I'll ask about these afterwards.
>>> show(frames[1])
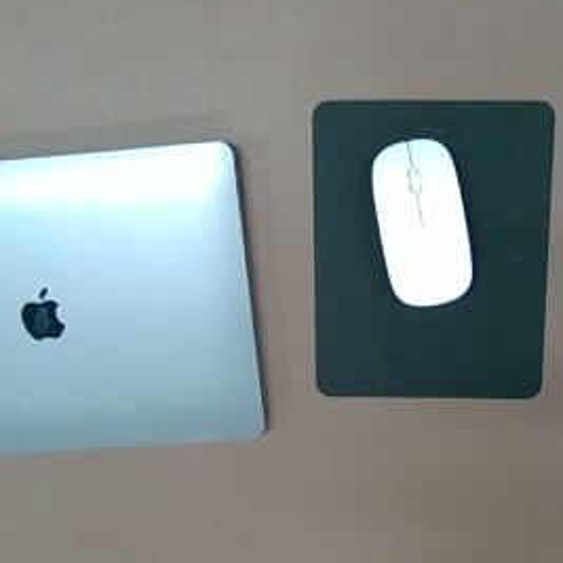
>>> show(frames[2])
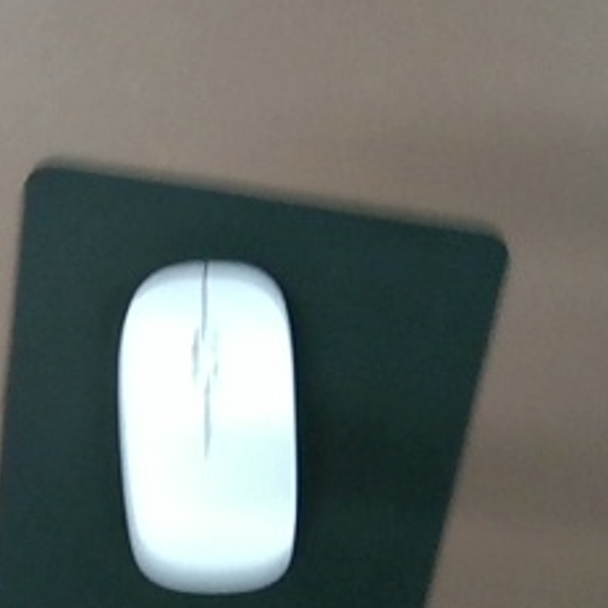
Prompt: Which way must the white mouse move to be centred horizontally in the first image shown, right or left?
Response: left

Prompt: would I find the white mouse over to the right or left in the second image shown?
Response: left

